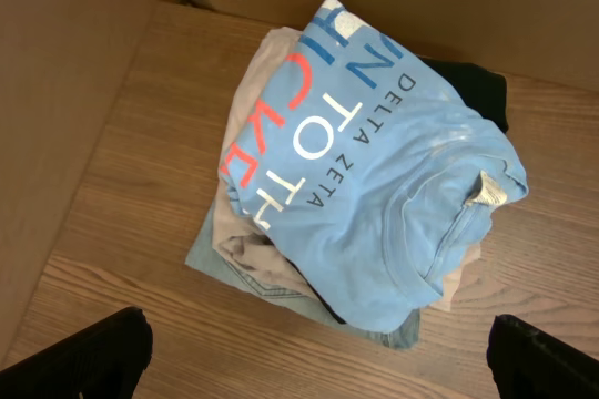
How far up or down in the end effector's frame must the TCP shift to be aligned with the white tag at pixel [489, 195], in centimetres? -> For the arm to point straight at the white tag at pixel [489, 195], its up/down shift in the gripper's own frame is 5.0 cm down.
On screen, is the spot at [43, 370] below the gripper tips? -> Yes.
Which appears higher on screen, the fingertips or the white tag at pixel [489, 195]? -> In the shot, the white tag at pixel [489, 195] appears higher than the fingertips.
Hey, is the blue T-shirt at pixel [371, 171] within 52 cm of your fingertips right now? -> yes
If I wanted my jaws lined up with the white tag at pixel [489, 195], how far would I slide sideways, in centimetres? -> The lateral offset of the white tag at pixel [489, 195] from the gripper fingertips is 13.5 cm right.
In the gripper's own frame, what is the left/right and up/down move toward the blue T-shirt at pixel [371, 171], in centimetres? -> The in-plane displacement from the gripper axis to the blue T-shirt at pixel [371, 171] amounts to 4.5 cm right and 4.4 cm down.
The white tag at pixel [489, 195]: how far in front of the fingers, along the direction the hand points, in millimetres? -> To be level with the white tag at pixel [489, 195], the gripper must still advance 187 mm.
